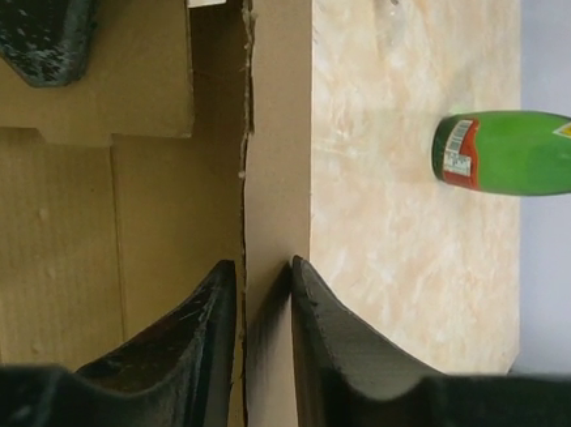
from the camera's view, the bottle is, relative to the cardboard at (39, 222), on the right.
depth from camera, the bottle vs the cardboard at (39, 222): farther
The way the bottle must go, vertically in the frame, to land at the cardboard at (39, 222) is down.
